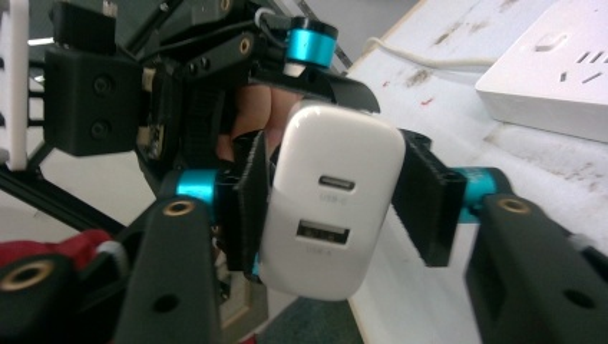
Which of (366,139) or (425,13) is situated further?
(425,13)

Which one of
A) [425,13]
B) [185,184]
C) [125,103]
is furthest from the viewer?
[425,13]

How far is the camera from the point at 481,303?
7.6 centimetres

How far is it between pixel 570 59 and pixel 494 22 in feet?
0.527

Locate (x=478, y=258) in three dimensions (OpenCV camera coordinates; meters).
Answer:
(0.044, 0.022, 0.078)

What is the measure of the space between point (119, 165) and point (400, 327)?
2.144 m

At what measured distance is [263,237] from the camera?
0.090 metres

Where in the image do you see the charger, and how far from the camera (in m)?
[330,208], 0.089 m

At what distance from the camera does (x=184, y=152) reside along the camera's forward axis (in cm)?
15.2

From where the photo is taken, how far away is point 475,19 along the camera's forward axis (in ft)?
1.094

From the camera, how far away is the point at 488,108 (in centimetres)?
21.8

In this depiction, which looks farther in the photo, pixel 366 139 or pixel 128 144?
pixel 128 144

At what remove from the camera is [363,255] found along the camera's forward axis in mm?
92

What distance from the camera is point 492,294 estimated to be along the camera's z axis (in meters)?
0.071

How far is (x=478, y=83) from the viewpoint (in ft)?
0.706

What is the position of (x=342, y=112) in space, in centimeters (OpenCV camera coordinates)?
(1.1, -1.6, 8.4)

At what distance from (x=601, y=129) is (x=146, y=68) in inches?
9.03

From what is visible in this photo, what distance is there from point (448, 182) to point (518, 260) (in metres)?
0.025
